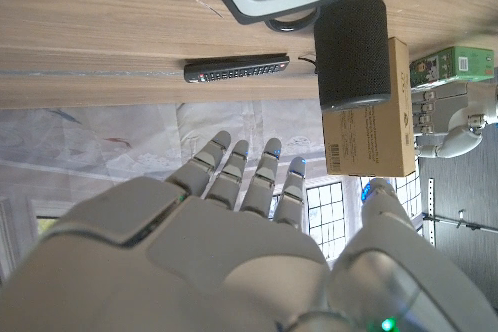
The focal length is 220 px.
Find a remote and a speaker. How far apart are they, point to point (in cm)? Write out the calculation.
Remote: at (216, 70), depth ≈ 34.4 cm
Speaker: at (352, 35), depth ≈ 23.5 cm
Difference in the image plane ≈ 16.8 cm
Depth difference = 34.4 − 23.5 = 10.9 cm
Distance = √(difference in the image plane² + depth difference²) = √(16.8² + 10.9²) = 20.0 cm
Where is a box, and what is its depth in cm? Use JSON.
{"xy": [367, 131], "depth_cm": 39.1}
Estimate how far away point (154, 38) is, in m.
0.27
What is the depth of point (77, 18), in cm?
21.2
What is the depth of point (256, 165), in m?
0.73
